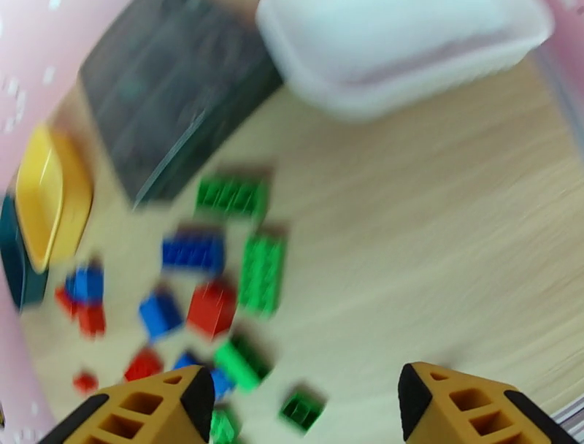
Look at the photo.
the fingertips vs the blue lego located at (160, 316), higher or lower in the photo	lower
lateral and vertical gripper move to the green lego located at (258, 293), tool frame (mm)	38 left / 77 down
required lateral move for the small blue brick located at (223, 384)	left
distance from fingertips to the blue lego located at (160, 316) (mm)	232
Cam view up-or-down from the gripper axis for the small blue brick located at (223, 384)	down
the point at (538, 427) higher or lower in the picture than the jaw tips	lower
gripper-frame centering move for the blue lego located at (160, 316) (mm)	141 left / 114 down
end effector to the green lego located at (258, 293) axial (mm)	141
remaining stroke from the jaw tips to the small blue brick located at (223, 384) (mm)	98
